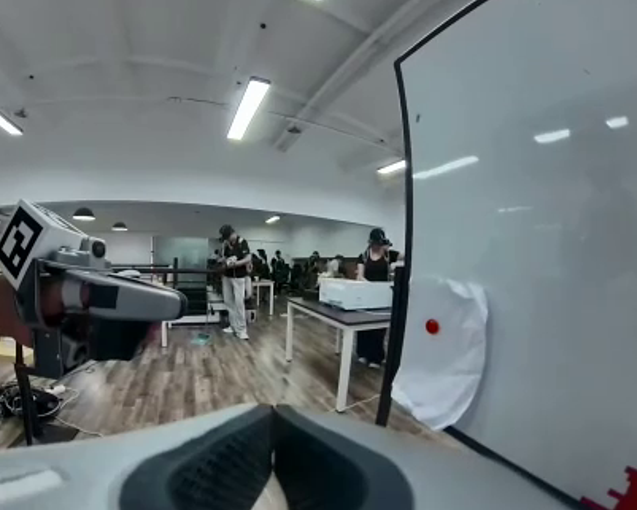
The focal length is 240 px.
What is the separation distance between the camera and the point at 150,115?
3178 mm

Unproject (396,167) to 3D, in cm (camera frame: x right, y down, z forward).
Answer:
(145.7, -162.1, 441.6)

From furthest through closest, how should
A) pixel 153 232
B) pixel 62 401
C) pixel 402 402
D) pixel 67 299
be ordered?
1. pixel 153 232
2. pixel 62 401
3. pixel 402 402
4. pixel 67 299

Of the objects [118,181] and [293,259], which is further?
[293,259]

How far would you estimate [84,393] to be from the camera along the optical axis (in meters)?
1.28

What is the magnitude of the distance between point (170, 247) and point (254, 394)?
3684mm

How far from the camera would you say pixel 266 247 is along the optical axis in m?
5.15

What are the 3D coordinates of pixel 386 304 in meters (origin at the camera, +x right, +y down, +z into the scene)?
(0.693, 0.481, 2.381)

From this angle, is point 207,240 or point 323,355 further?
point 207,240

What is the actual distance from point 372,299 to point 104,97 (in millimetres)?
4609

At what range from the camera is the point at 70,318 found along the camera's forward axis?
0.14 meters

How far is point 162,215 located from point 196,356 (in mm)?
3118

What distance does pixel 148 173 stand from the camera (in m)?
3.39

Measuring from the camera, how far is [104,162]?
3.02 m

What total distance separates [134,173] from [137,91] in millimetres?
1350

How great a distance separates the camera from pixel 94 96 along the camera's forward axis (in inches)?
92.59

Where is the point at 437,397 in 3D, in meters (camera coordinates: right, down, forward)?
(0.254, 0.280, 0.426)

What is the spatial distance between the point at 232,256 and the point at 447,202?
361.4cm

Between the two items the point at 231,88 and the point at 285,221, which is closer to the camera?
the point at 231,88

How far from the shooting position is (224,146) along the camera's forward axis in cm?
395.8

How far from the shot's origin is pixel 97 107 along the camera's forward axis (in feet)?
8.60

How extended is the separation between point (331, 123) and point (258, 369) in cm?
387.7

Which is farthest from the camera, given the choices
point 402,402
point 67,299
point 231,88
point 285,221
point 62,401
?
point 285,221
